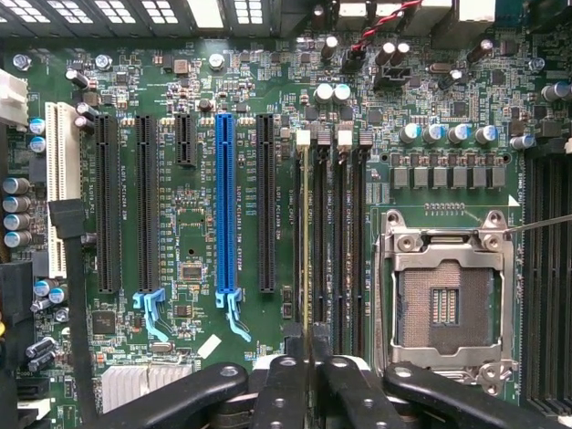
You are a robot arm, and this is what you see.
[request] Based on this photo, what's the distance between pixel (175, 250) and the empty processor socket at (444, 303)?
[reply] About 14.9 cm
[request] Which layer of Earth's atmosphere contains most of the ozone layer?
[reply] The stratosphere
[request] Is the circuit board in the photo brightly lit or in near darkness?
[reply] Brightly lit
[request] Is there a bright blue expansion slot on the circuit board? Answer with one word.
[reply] Yes
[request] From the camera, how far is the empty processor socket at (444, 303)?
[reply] About 19.5 cm
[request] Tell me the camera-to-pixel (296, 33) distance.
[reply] About 19.3 cm
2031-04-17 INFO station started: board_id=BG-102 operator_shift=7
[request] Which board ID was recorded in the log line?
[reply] The recorded board ID was BG-102.
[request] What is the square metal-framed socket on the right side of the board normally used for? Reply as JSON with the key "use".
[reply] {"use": "holding a computer processor"}
